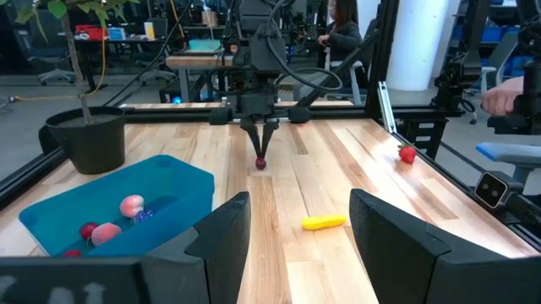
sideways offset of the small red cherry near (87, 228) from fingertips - 247 millimetres left
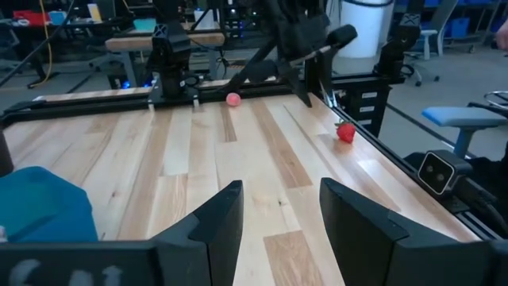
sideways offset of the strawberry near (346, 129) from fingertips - 156 millimetres right
